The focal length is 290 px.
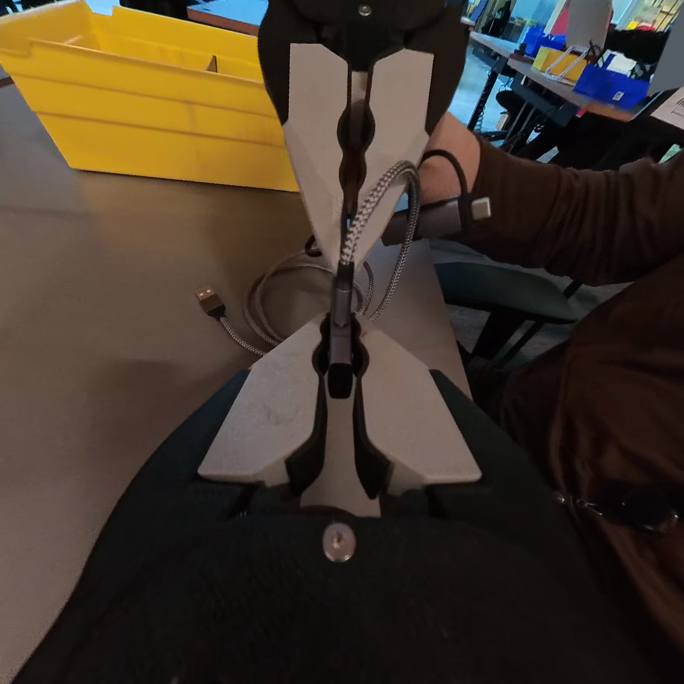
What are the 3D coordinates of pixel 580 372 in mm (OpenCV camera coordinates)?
(237, 30, 285)

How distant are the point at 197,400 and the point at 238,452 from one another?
130 millimetres

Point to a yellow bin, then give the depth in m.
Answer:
(148, 111), 0.267 m

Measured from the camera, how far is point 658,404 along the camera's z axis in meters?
0.23

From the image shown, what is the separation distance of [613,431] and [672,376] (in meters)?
0.07

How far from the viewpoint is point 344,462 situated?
0.567 ft

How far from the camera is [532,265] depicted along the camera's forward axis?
34.0 centimetres

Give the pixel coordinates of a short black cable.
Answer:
(459, 174)

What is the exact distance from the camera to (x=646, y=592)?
19.8 cm

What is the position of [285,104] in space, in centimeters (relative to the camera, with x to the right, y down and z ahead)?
(-2.3, -9.6, 11.6)

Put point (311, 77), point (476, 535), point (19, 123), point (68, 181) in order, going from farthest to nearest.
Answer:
point (19, 123), point (68, 181), point (311, 77), point (476, 535)

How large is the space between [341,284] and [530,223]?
0.28m

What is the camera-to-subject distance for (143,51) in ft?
1.21

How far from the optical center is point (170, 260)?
0.25m

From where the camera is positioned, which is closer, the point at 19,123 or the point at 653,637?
the point at 653,637

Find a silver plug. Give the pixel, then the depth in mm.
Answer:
(481,207), 159 mm

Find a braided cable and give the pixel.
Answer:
(414, 207)

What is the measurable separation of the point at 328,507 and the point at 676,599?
0.25 m

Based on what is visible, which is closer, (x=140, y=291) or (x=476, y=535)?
(x=476, y=535)

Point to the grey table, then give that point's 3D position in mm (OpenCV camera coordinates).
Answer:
(92, 259), at (-204, -68, 235)

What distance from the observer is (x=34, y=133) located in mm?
336

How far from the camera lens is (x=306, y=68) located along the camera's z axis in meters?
0.12
